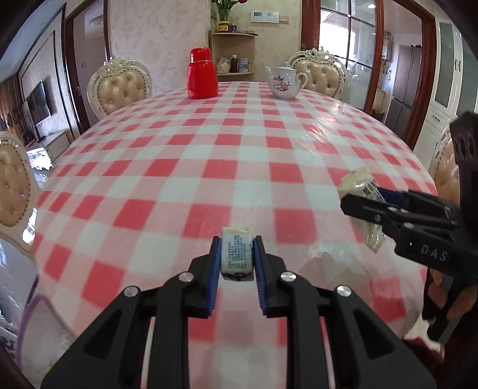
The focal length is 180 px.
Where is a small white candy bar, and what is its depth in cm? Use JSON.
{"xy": [237, 254], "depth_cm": 11.3}
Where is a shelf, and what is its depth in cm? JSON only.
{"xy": [233, 54], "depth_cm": 122.6}
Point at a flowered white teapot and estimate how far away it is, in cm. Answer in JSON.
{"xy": [283, 82], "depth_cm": 63.9}
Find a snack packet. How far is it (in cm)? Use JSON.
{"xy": [361, 188], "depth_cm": 13.3}
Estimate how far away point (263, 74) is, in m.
1.386
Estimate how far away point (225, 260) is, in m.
0.111
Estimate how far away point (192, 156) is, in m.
0.346
